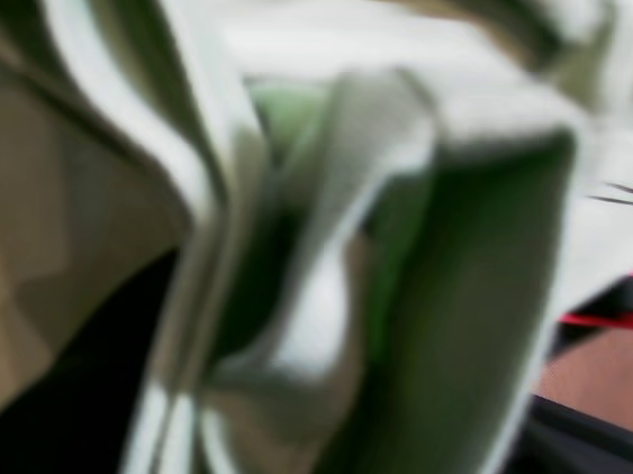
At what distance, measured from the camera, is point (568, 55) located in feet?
0.72

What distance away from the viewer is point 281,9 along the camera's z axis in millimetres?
191

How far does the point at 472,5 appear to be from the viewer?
0.692 ft

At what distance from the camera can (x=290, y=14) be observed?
0.19m
